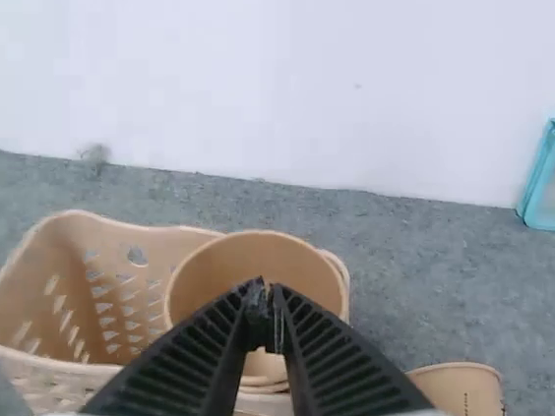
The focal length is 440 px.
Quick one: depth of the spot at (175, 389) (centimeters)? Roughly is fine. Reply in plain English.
The depth is 9 cm.

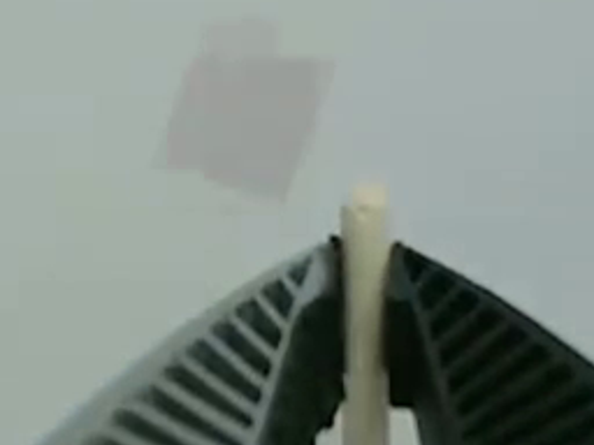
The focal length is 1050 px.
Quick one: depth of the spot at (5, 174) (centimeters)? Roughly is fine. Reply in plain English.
The depth is 39 cm.

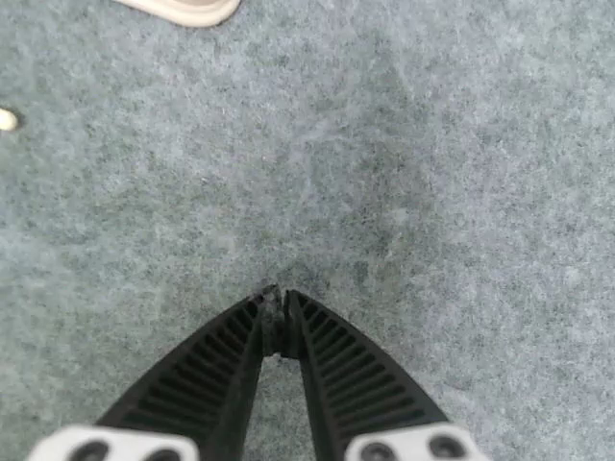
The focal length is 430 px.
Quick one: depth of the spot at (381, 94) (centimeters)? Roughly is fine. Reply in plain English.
The depth is 17 cm.

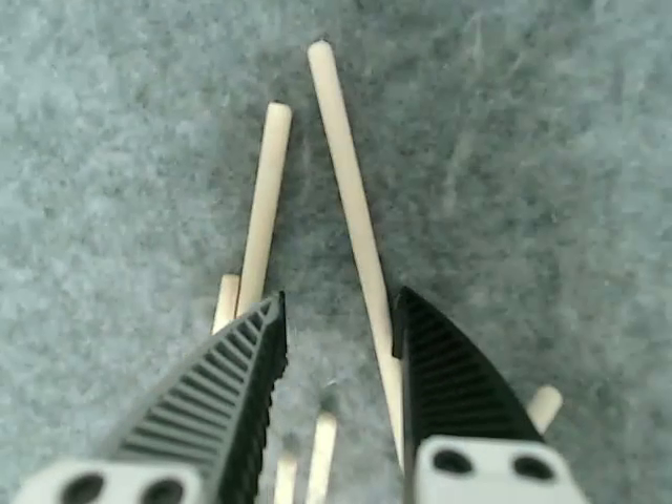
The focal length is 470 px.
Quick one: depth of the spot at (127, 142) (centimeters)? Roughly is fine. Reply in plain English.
The depth is 12 cm.

